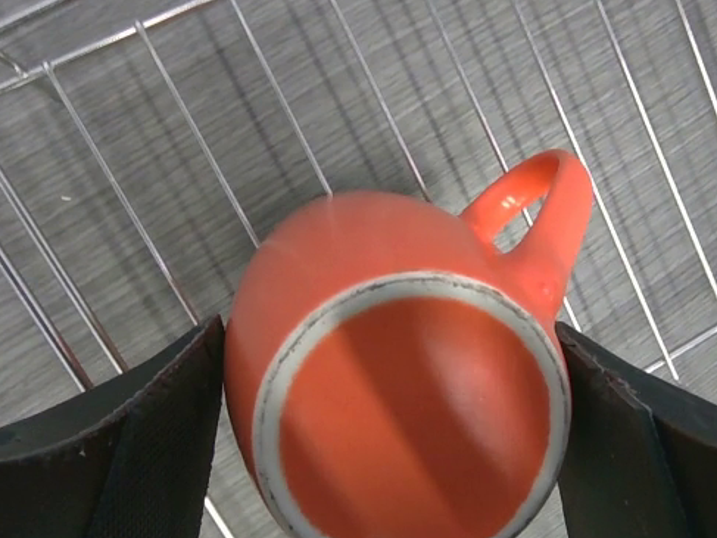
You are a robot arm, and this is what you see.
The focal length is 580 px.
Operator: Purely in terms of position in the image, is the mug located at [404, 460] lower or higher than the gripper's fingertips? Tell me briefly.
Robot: The mug located at [404, 460] is lower in the image.
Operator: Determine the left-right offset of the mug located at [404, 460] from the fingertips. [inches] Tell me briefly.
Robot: Just about 0.1 inches right.
